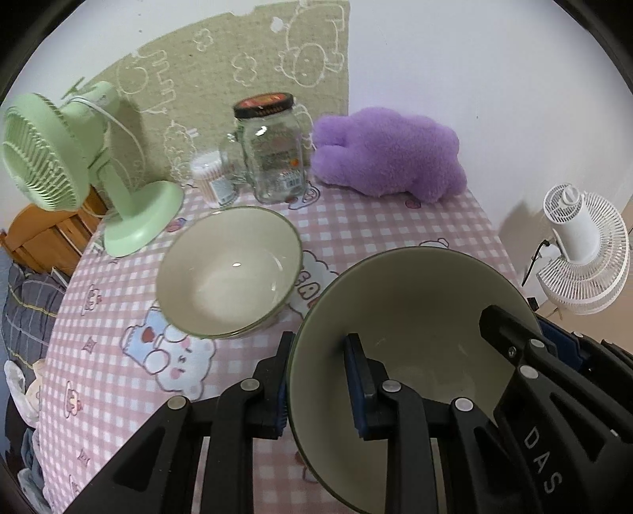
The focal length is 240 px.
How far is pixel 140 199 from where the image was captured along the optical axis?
32.9 centimetres

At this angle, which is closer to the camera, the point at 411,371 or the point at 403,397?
the point at 403,397

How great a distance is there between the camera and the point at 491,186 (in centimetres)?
40.2

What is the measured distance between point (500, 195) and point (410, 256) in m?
0.506

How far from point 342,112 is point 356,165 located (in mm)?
109

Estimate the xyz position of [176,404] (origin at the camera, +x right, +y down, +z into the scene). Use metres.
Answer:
(-0.048, 0.043, 0.063)

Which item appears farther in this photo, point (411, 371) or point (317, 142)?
point (317, 142)

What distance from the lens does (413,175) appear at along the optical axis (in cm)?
28.4

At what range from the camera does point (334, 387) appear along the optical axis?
11.1cm

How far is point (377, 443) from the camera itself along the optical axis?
109 mm

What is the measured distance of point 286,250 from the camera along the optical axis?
7.79 inches

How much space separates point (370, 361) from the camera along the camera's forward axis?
3.73 inches

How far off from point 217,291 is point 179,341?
69mm

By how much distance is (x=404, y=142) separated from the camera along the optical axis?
26.2cm

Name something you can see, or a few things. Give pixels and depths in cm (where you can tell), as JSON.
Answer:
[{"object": "green desk fan", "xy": [79, 174]}, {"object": "purple plush", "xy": [387, 158], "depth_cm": 27.5}, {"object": "small swab container", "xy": [210, 178], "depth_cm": 28.2}, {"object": "dark lid", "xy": [264, 106], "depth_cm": 20.7}, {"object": "pink checked table", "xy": [356, 222], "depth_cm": 29.4}]

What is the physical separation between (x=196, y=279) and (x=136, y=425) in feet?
0.564

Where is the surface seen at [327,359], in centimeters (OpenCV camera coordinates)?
(0.4, 3.9, 10.8)

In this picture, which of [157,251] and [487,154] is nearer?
[157,251]
